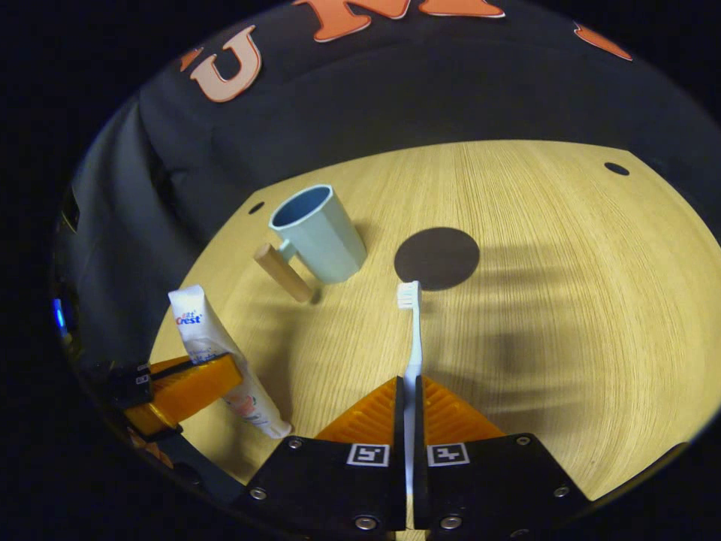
As far as I can tell, the spot at pixel (288, 261) is 22.8 cm from the camera.
Comparing the spot at pixel (572, 382) with the spot at pixel (294, 370), the object at greater depth is the spot at pixel (294, 370).
The spot at pixel (327, 167) is at a depth of 58.9 cm.
The spot at pixel (440, 392) appears at a camera distance of 11.4 cm.
